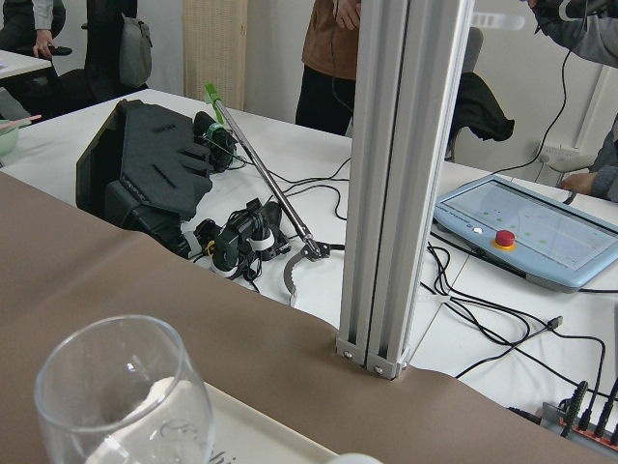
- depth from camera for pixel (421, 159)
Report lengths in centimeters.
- 30.2 cm
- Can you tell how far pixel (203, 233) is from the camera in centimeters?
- 74.5 cm
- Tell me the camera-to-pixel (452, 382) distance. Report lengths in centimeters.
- 41.9 cm
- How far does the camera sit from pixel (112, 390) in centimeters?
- 22.4 cm
